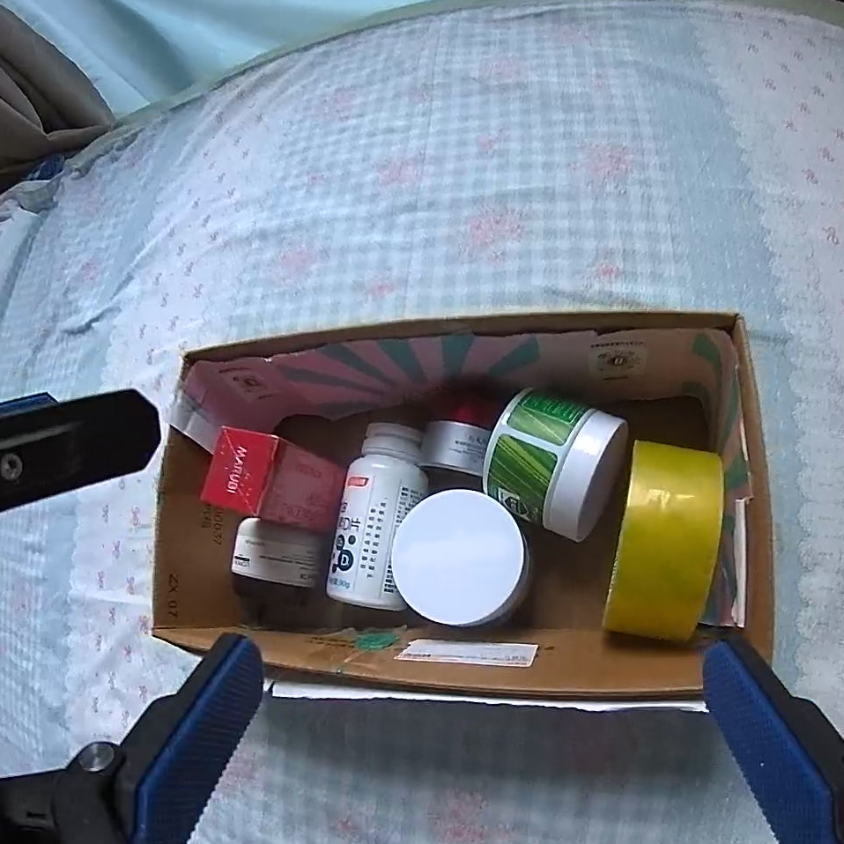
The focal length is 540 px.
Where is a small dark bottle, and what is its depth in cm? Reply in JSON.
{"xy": [274, 561], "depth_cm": 30.2}
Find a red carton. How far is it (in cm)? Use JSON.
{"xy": [270, 480], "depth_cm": 25.4}
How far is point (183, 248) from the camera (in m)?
0.454
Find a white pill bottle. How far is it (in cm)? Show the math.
Position in the image: (377, 518)
Opposite edges: (363, 606), (398, 424)
Span in pixels = √((398 - 363)² + (606 - 424)²) = 185 px
Real span ≈ 10.6 cm
Depth = focal length × real span / span in pixels = 540 × 10.6 / 185 = 30.9 cm
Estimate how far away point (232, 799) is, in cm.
32.8
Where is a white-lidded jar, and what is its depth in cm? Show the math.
Position in the image: (461, 558)
Opposite edges: (390, 558), (530, 558)
Span in pixels = 530 - 390 = 140 px
Real span ≈ 7.2 cm
Depth = focal length × real span / span in pixels = 540 × 7.2 / 140 = 27.8 cm
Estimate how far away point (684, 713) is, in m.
0.278
